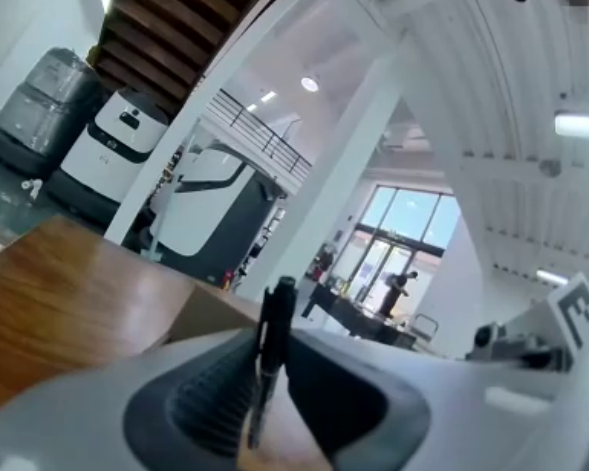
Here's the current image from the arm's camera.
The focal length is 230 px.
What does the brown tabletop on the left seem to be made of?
Wood, or a wood-look finish

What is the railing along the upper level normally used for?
Keeping people from falling

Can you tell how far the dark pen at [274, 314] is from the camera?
0.4 feet

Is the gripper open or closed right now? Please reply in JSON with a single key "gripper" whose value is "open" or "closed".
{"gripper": "closed"}

